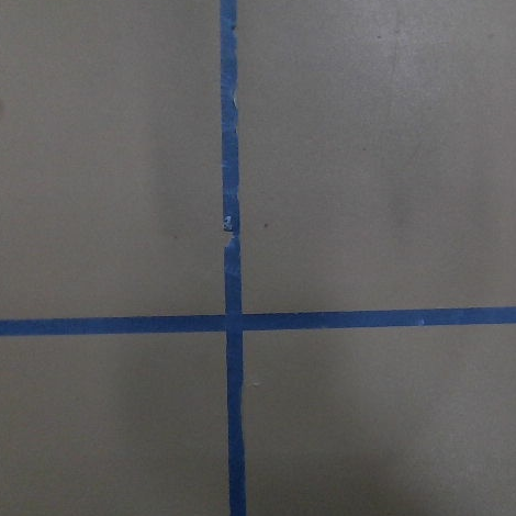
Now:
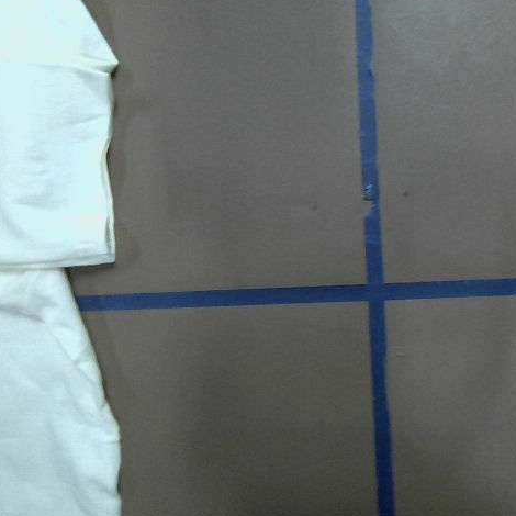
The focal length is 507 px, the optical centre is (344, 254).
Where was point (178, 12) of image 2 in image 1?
[40, 31]
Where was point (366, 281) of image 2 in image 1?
[224, 312]
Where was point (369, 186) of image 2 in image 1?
[229, 217]
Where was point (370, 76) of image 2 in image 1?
[234, 107]
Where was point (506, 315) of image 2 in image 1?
[360, 348]
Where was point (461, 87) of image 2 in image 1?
[323, 122]
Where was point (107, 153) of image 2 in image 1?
out of view
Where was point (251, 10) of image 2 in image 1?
[116, 33]
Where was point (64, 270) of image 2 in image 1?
out of view
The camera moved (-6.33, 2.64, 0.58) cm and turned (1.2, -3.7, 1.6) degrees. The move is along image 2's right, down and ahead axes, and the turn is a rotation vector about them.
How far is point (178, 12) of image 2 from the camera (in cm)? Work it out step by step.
Same point in image 1: (40, 31)
Lens distortion: small
Without the rotation = (40, 31) rotated by (-1.2, 3.7, -1.6) degrees = (80, 59)
Shift in x = 80 - 178 = -98 px
Pixels from centre = 80 - 344 = -264 px
Depth = (focal length * move right - pixels from centre * move ahead) / shift = (507 * (-6.33) - (-264) * 0.58) / (-98) = (-3209.31 - (-153.12)) / (-98) = -3056.19 / (-98) = 31.2 cm
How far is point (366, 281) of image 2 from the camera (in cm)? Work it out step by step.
Same point in image 1: (224, 312)
Lens distortion: small
Without the rotation = (224, 312) rotated by (-1.2, 3.7, -1.6) degrees = (260, 325)
Shift in x = 260 - 366 = -106 px
Pixels from centre = 260 - 344 = -84 px
Depth = (focal length * move right - pixels from centre * move ahead) / shift = (507 * (-6.33) - (-84) * 0.58) / (-106) = (-3209.31 - (-48.72)) / (-106) = -3160.59 / (-106) = 29.8 cm
